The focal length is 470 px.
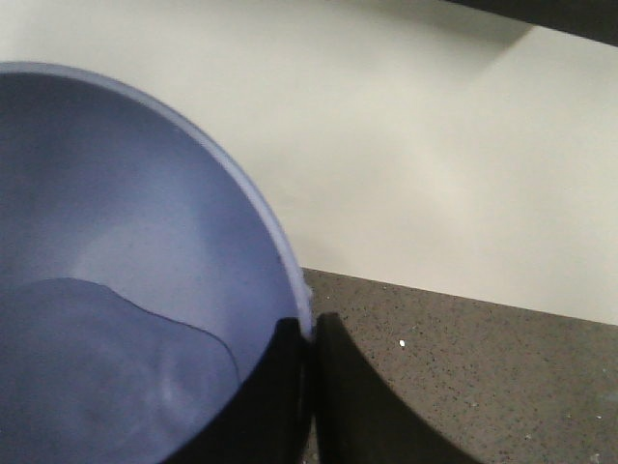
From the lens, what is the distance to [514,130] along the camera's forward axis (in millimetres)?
323

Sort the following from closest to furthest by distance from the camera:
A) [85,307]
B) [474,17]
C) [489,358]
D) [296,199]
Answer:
[85,307]
[474,17]
[296,199]
[489,358]

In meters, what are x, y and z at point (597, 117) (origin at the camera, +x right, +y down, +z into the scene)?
(0.184, -0.068, 0.309)

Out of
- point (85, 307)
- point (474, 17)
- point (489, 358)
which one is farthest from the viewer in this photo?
point (489, 358)

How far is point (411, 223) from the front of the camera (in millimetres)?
420

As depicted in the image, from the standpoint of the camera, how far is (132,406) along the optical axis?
18.0 centimetres

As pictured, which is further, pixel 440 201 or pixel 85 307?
pixel 440 201

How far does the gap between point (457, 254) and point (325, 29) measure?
0.266 metres

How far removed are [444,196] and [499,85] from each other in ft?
0.372

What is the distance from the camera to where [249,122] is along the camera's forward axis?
325 millimetres

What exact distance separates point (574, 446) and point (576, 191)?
22.7 centimetres

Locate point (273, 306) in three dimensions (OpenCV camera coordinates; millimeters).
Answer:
(-13, 29, 163)

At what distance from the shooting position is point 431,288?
499 millimetres

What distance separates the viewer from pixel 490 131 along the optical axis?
32.7 cm

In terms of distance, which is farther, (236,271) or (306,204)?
(306,204)

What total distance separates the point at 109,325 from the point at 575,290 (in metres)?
0.463

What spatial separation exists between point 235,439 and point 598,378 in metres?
0.513

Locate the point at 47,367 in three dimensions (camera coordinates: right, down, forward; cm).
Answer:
(-10.5, 5.8, 18.9)

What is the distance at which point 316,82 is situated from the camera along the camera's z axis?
29.9 centimetres

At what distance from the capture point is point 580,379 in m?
0.464

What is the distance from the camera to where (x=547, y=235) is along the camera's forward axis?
0.419m

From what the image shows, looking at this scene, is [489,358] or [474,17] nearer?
[474,17]

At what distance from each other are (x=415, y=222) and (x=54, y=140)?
308 millimetres
